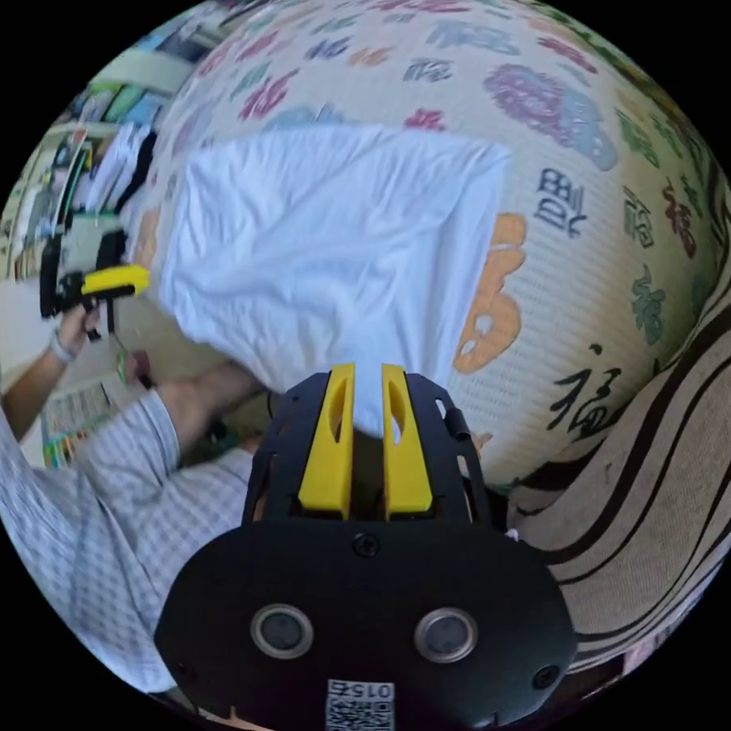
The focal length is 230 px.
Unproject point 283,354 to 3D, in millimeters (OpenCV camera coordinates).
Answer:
(-99, -14, 263)

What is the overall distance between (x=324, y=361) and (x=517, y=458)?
0.811ft

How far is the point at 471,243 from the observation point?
0.171 metres

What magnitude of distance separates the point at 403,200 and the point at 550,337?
187 millimetres

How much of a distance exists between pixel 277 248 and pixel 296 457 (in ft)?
0.786

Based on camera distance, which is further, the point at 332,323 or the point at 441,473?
the point at 332,323

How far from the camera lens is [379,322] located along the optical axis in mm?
216

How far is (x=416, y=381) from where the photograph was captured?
0.341ft

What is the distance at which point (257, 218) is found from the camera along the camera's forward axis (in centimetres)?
22.5

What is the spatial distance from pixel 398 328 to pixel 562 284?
16.6cm

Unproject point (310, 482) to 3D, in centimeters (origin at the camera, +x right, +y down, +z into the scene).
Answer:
(-1.7, 3.5, 6.3)

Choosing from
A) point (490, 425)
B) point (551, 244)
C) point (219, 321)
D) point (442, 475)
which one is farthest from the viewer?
point (219, 321)

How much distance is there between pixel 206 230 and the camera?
25.5 cm

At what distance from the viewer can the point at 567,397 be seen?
0.574 ft

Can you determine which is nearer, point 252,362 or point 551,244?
point 551,244

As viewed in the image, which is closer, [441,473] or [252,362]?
[441,473]

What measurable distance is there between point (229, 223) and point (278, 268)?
11.8 cm

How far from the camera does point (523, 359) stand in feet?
0.597

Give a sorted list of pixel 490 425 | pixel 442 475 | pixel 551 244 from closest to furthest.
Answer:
1. pixel 442 475
2. pixel 551 244
3. pixel 490 425

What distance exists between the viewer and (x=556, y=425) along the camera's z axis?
0.607ft

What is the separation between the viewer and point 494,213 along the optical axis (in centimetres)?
15.6

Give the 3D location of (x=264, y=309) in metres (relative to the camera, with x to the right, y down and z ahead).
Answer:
(-0.122, -0.068, 0.253)

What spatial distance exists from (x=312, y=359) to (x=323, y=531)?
216 millimetres
